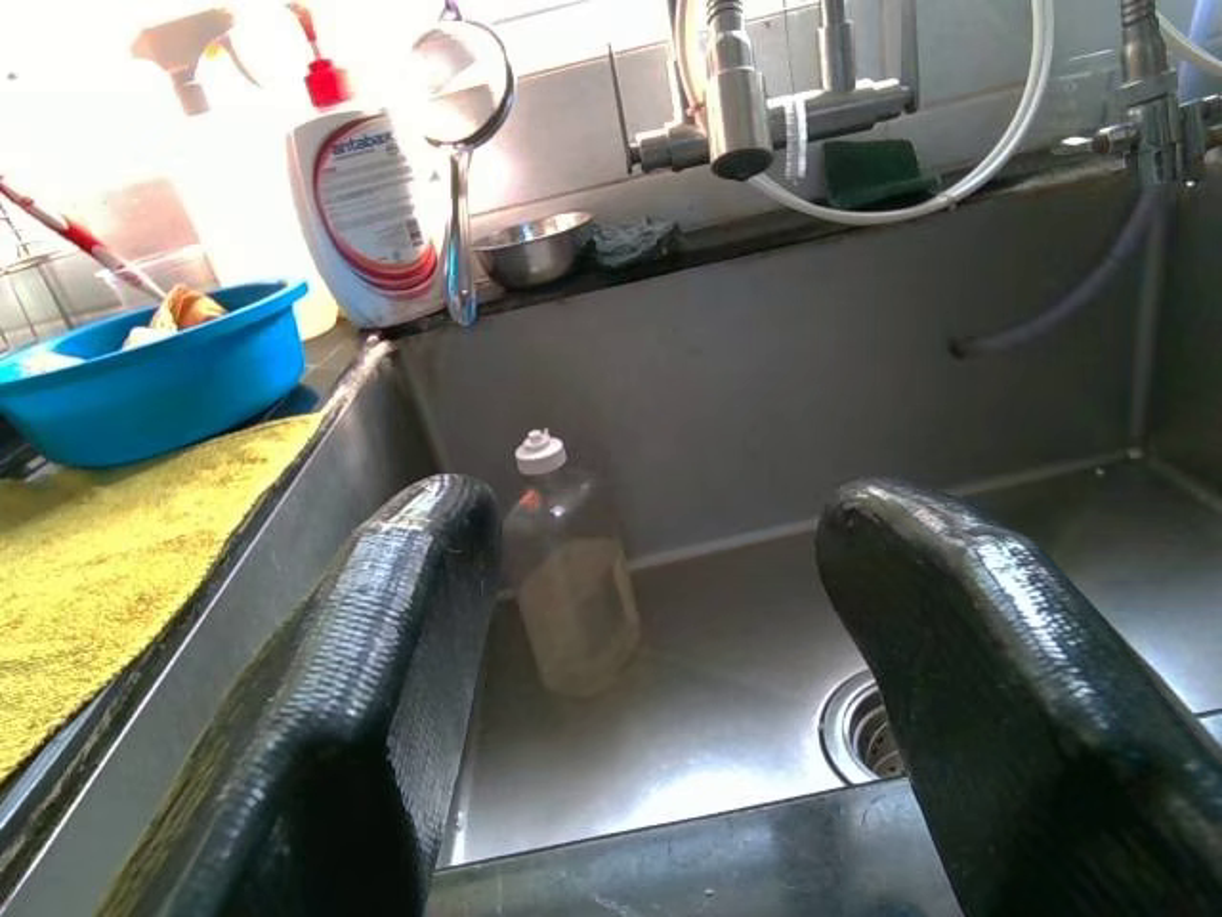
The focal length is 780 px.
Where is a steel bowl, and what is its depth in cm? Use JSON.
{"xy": [531, 253], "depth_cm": 49.3}
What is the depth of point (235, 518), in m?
0.28
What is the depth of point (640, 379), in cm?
53.7
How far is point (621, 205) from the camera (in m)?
0.53
